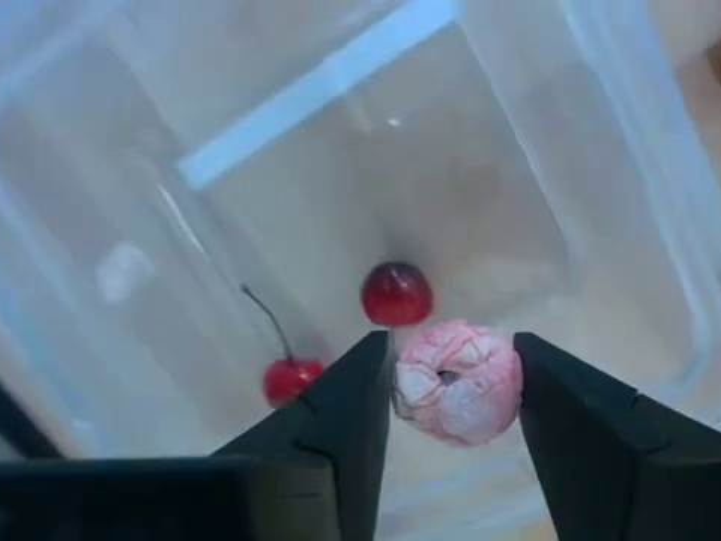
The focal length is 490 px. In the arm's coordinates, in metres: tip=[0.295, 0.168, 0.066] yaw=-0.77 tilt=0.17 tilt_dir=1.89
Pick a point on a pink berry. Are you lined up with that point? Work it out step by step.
Pink berry: pixel (457, 382)
Spot straight below the gripper: (465, 355)
Gap right in the image ≈ -0.001 m
Gap up in the image ≈ 0.002 m
Image right, in the arm's axes = (cos(yaw), sin(yaw)) = (cos(-0.77), sin(-0.77)) = (0.718, -0.696)
Image up, in the arm's axes = (-sin(yaw), cos(yaw)) = (0.696, 0.718)
Move = gap right × image right + gap up × image up = -0.001 × (0.718, -0.696) + 0.002 × (0.696, 0.718) = (0.001, 0.002) m
Goal = tip + move = (0.295, 0.168) + (0.001, 0.002) = (0.296, 0.170) m
Distance to move = √(0.001² + 0.002²) = 0.002 m
Lined up (within 0.02 m)? 0.002 < 0.02, so yes
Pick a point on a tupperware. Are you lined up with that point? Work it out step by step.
Tupperware: pixel (660, 226)
Spot straight below the gripper: (465, 355)
Gap right in the image ≈ 0.063 m
Gap up in the image ≈ 0.017 m
Image right, in the arm's axes = (cos(yaw), sin(yaw)) = (cos(-0.77), sin(-0.77)) = (0.718, -0.696)
Image up, in the arm's axes = (-sin(yaw), cos(yaw)) = (0.696, 0.718)
Move = gap right × image right + gap up × image up = 0.063 × (0.718, -0.696) + 0.017 × (0.696, 0.718) = (0.057, -0.032) m
Goal = tip + move = (0.295, 0.168) + (0.057, -0.032) = (0.352, 0.136) m
Distance to move = √(0.057² + (-0.032)²) = 0.065 m
Lined up (within 0.02 m)? 0.065 ≥ 0.02, so no
